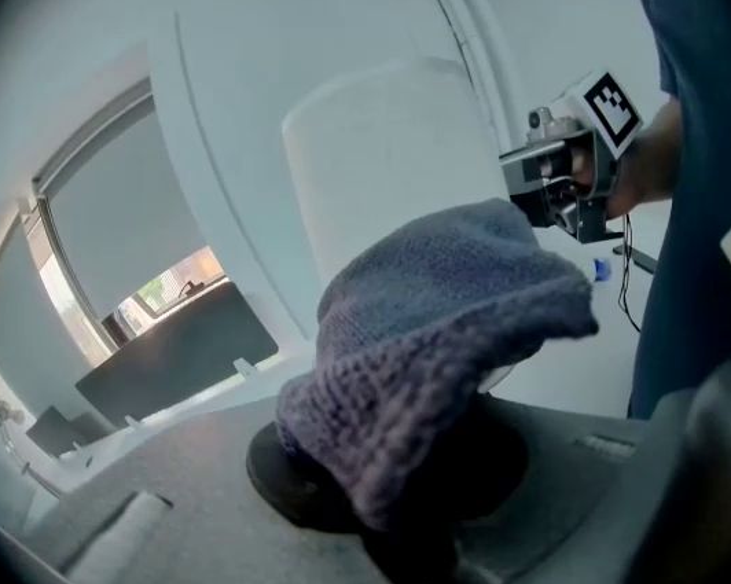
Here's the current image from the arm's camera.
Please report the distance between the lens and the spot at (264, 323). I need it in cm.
Approximately 61.6 centimeters.
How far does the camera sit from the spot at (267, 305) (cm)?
It's roughly 60.8 centimeters from the lens.
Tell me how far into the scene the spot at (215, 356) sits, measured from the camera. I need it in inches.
I'd estimate 20.4 inches.
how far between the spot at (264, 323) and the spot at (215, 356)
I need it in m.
Approximately 0.172 meters.
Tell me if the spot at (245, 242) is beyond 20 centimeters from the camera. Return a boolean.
true
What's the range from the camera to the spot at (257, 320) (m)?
0.541 meters, roughly.
